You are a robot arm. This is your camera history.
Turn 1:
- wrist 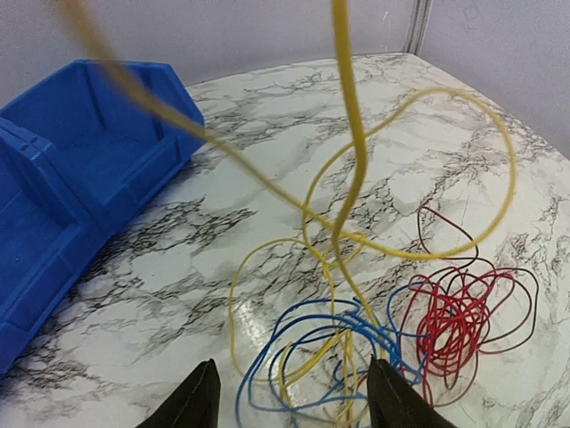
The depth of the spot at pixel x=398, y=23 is 24 inches.
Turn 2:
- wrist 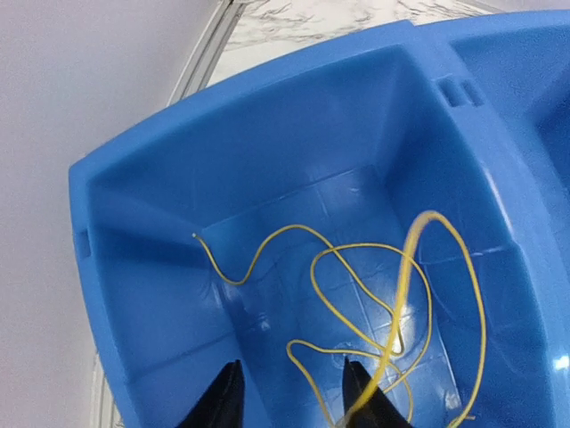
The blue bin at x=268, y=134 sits 5 inches from the camera.
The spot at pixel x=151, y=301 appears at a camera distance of 5 inches.
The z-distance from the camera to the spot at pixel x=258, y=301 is 7 inches.
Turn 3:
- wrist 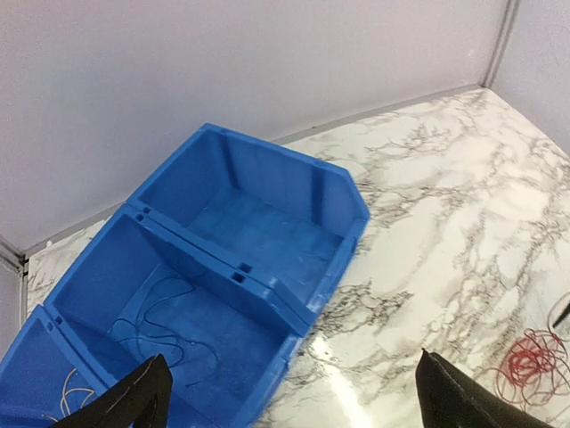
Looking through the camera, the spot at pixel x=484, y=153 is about 19 inches away.
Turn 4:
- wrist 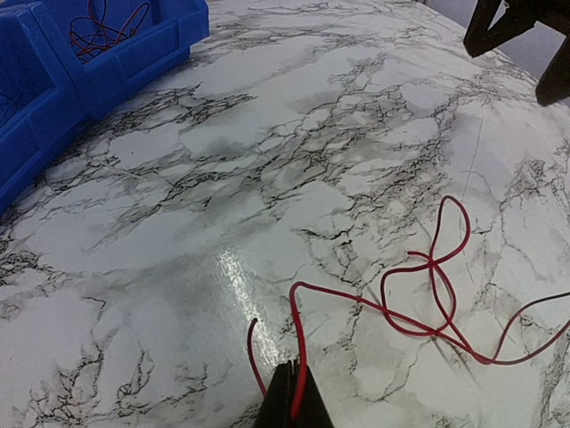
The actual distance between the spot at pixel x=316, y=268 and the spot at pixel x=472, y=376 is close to 4 inches.
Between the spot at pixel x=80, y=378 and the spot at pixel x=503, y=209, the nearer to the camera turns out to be the spot at pixel x=80, y=378.
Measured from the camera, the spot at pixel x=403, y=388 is 5 inches away.
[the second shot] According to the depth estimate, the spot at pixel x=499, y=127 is 3 inches from the camera.
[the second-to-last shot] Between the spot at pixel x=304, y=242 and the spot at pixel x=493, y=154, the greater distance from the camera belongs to the spot at pixel x=493, y=154.
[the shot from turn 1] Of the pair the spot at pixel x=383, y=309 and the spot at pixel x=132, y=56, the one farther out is the spot at pixel x=132, y=56.
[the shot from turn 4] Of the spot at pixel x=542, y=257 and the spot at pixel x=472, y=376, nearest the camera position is the spot at pixel x=472, y=376.
